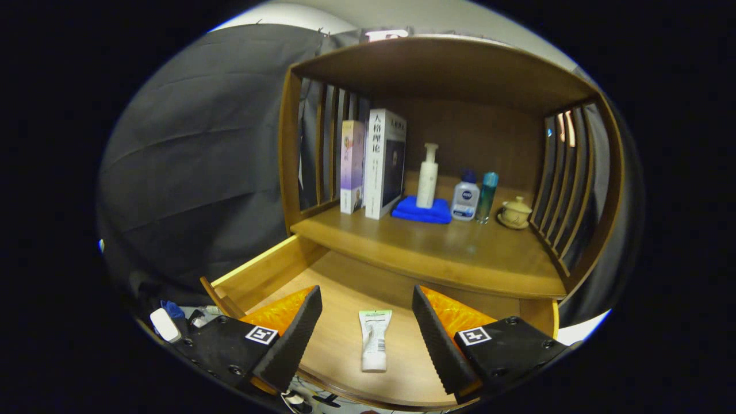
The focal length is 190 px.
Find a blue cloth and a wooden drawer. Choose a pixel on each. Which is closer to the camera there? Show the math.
Blue cloth: pixel (435, 214), depth ~ 40.0 cm
Wooden drawer: pixel (361, 286), depth ~ 34.5 cm
Depths: 34.5 < 40.0
Answer: wooden drawer
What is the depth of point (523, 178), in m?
0.39
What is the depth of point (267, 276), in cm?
29.0
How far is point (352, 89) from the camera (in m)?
0.39
